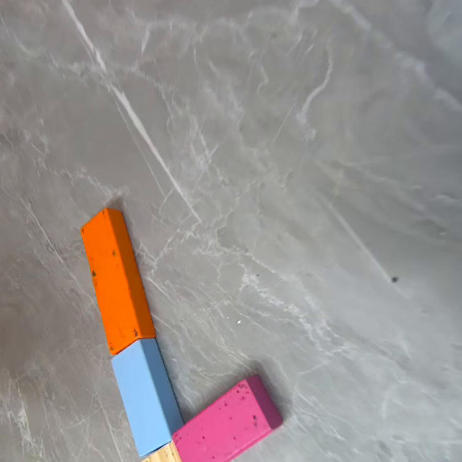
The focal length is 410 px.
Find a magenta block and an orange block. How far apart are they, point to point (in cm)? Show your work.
Magenta block: at (239, 418), depth: about 21.4 cm
Orange block: at (121, 299), depth: about 26.2 cm
Difference in the image plane: about 9.6 cm
Depth difference = 26.2 - 21.4 = 4.8 cm
Straight-line distance = sqrt(difference in the image plane^2 + depth difference^2) = sqrt(9.6^2 + 4.8^2) = 10.7 cm
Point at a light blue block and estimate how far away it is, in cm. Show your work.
Position in the image: (142, 377)
Opposite edges: (123, 403), (172, 389)
Size in pixels = sqrt((172 - 123)^2 + (403 - 389)^2) = 51 px
True size: about 3.2 cm
Depth = focal length * true size / size in pixels = 410 * 3.2 / 51 = 25.7 cm
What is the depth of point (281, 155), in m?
0.23
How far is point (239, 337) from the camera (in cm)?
23.5
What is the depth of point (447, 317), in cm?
18.4
